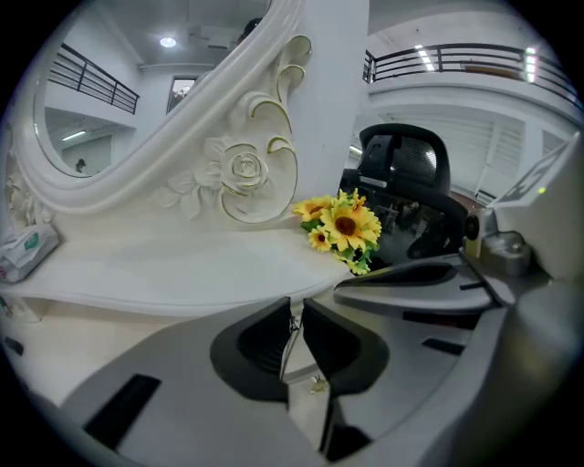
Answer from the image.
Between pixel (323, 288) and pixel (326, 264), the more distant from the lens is pixel (326, 264).
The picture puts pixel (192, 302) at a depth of 93mm.
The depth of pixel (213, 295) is 106mm.
